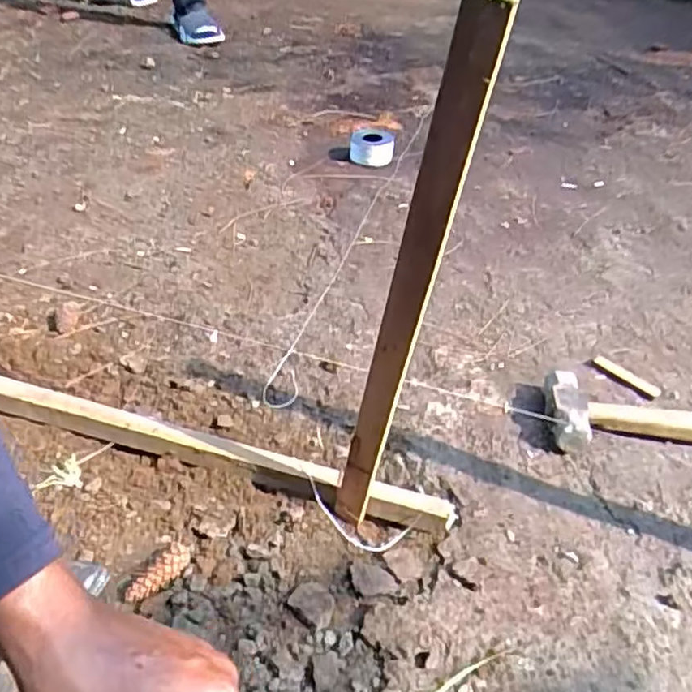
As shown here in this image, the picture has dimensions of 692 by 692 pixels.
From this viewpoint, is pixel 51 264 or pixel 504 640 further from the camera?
pixel 51 264

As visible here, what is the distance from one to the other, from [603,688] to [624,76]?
166.8 centimetres

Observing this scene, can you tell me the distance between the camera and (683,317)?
95.4 cm

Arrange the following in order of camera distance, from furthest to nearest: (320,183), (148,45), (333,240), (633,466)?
(148,45) > (320,183) > (333,240) > (633,466)

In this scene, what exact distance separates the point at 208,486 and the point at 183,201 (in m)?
0.580

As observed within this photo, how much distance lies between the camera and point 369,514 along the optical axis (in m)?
0.663

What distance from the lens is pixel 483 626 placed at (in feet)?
1.920

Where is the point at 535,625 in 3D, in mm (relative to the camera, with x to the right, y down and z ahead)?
(170, 250, 590)

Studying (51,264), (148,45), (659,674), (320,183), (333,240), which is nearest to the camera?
(659,674)

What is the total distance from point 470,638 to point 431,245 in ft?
1.160

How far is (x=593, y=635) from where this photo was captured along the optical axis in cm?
58.3

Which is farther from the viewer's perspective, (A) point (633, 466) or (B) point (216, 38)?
(B) point (216, 38)

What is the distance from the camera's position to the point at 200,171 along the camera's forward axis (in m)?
1.151

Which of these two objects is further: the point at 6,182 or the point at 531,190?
the point at 531,190

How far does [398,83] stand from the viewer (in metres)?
1.587

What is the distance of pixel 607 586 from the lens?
2.043ft

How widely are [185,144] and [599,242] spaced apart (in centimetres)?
77.1

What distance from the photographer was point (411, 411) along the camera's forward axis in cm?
76.8

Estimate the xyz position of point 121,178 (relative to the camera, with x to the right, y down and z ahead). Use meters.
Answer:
(-0.388, -0.290, 1.105)

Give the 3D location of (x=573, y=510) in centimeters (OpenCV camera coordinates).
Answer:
(24.0, 17.4, 69.4)

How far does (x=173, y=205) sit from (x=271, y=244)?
18.6cm

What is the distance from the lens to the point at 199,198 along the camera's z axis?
1094 millimetres

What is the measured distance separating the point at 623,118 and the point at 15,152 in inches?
51.38
